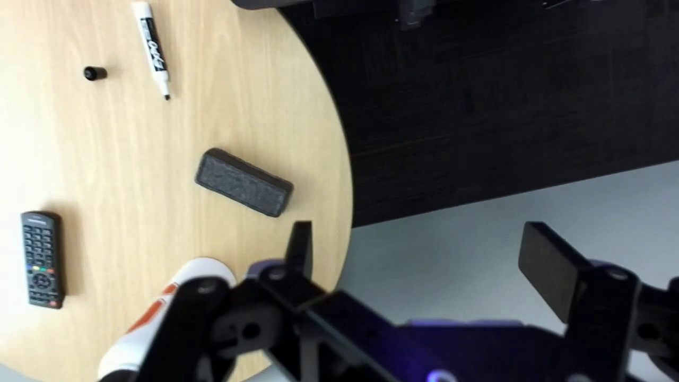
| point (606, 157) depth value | 1.32 m |
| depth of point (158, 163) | 0.56 m |
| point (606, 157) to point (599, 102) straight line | 0.19 m |
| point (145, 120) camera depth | 0.54 m |
